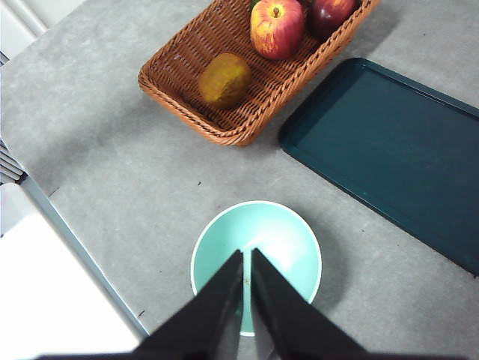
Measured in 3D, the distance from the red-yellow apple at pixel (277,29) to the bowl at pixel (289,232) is 243 mm.
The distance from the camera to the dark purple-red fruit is 412 mm.
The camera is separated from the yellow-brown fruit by 408 mm.
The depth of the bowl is 349 mm.
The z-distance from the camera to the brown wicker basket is 466 mm.
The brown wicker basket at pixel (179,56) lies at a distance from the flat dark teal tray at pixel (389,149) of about 299 mm.
